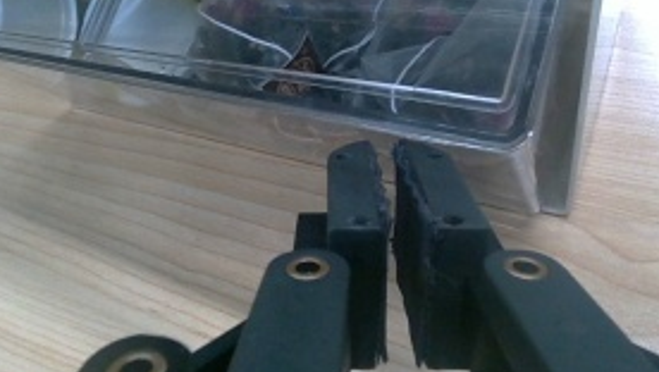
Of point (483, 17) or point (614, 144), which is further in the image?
point (614, 144)

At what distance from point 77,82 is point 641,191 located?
221mm

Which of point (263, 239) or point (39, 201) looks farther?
point (39, 201)

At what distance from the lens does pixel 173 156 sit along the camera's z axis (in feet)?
0.786

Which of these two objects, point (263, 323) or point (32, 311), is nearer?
point (263, 323)

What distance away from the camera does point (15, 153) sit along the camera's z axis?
0.897 ft

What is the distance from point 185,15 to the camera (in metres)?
0.189

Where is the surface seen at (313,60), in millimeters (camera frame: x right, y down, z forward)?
(-4, -35, 141)

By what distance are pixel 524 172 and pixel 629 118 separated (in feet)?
0.309

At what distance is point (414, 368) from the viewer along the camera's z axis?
0.151m

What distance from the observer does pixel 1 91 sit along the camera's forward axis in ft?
1.060

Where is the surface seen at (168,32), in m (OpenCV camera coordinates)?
(-0.059, -0.056, 0.187)

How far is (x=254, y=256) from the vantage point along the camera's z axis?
7.50 inches

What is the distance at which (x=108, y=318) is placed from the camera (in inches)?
7.44

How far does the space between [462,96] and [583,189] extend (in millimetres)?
100

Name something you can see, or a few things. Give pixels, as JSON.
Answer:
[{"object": "clear drawer organiser", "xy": [552, 84]}]

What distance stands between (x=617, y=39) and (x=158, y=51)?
19.0 cm

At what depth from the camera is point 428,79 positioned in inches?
5.31
